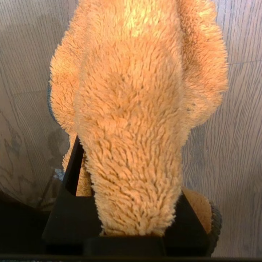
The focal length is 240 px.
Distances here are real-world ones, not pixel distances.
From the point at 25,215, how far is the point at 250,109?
1.736ft

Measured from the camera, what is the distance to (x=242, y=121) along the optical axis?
1.718ft

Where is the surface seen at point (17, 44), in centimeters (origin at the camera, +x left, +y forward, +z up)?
(20.6, 39.9, 15.7)

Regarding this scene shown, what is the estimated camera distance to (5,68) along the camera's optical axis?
0.412 meters

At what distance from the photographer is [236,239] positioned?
688 mm

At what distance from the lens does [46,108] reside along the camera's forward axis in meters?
0.455

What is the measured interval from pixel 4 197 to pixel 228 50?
577 mm

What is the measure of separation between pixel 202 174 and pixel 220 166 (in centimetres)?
4.3

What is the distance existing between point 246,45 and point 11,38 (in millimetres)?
424

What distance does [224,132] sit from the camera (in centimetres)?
52.8

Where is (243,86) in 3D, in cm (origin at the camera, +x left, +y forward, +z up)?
(-21.3, 49.0, 8.4)

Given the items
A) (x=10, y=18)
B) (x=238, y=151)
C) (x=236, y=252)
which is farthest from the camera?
(x=236, y=252)

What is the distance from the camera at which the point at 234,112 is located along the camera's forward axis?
1.677 ft

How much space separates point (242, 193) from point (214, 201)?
0.233ft

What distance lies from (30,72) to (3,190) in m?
0.296

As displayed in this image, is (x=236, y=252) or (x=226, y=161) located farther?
(x=236, y=252)

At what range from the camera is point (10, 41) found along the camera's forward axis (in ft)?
1.296

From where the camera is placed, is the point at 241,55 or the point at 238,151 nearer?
the point at 241,55

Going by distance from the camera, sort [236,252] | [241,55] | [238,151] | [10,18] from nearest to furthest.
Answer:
[10,18]
[241,55]
[238,151]
[236,252]

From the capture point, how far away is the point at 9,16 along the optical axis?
0.378 m

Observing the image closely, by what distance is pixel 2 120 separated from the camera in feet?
1.482

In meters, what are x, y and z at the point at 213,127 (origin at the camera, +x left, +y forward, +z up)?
(-0.167, 0.518, 0.006)

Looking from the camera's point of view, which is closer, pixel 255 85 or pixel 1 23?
pixel 1 23
